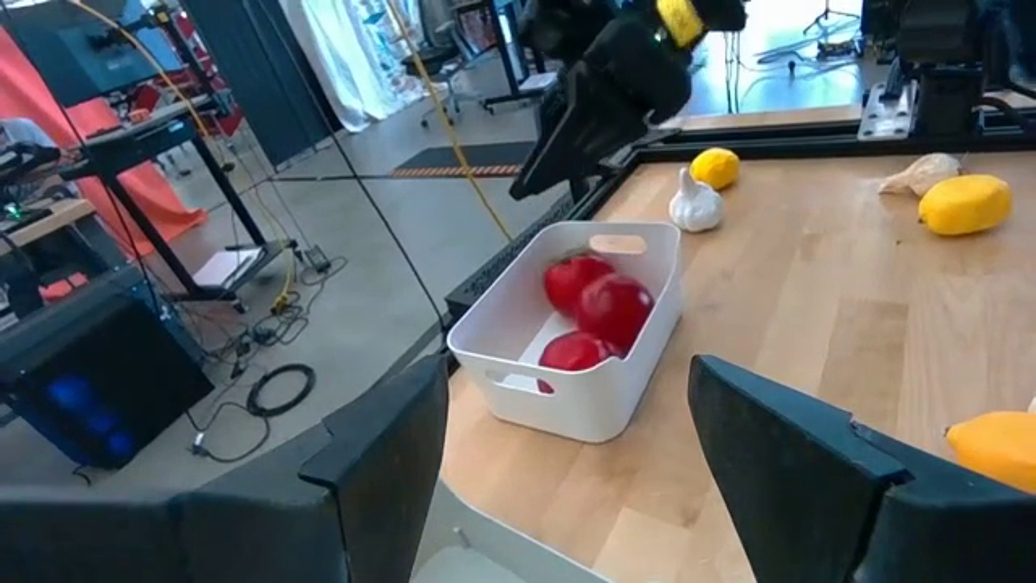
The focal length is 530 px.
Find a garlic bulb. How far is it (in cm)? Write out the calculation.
Location: (696, 204)
Edge pixels: (677, 193), (716, 224)
Apparent size = sqrt((716 - 677)^2 + (224 - 193)^2) = 50 px
Physical size: about 5.5 cm
Depth = focal length * physical size / apparent size = 530 * 5.5 / 50 = 58.3 cm
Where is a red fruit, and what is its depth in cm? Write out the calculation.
Location: (617, 302)
Edge pixels: (584, 290), (641, 326)
Apparent size = sqrt((641 - 584)^2 + (326 - 290)^2) = 67 px
Physical size: about 5.5 cm
Depth = focal length * physical size / apparent size = 530 * 5.5 / 67 = 43.5 cm
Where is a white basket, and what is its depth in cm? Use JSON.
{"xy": [502, 334], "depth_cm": 46.9}
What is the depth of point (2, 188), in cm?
220.9
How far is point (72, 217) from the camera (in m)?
2.085
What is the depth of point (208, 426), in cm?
212.4
